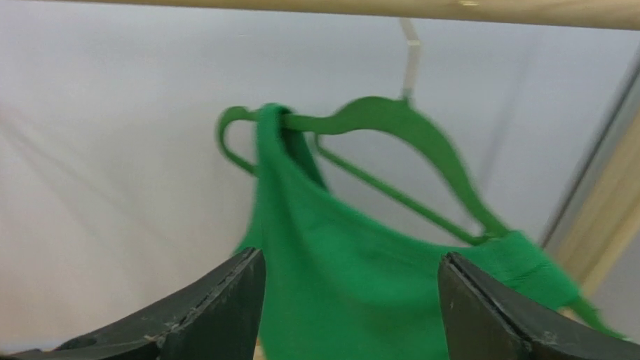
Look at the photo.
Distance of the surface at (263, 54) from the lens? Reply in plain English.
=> Measured from the camera, the surface at (263, 54) is 44.4 centimetres away.
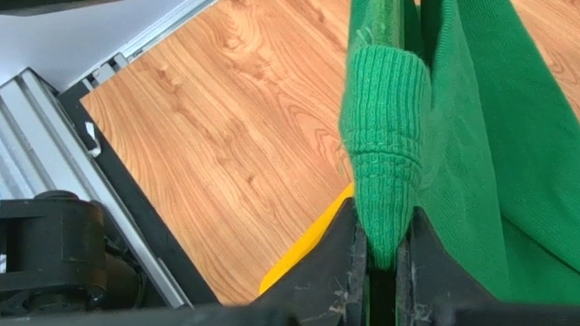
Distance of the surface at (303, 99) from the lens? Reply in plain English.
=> Measured from the camera, the surface at (303, 99) is 58.1 centimetres away.
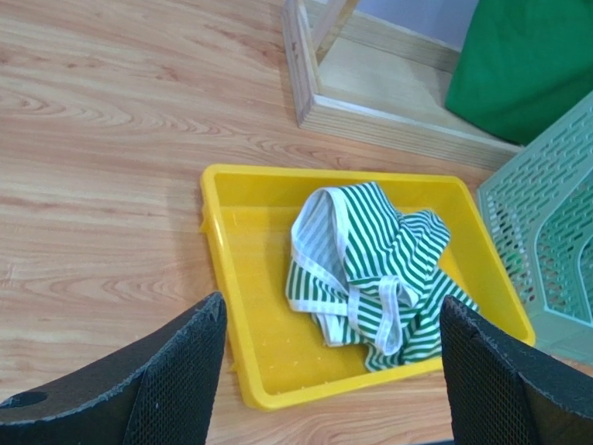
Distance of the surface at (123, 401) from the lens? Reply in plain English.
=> Measured from the camera, the surface at (123, 401) is 7.8 centimetres away.
